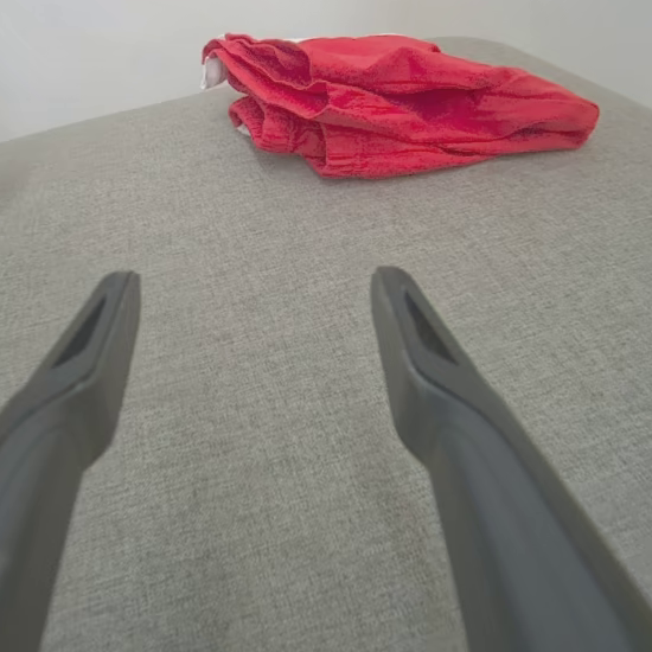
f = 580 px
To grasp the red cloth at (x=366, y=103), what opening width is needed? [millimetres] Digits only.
66

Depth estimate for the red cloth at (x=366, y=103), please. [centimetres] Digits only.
27.4

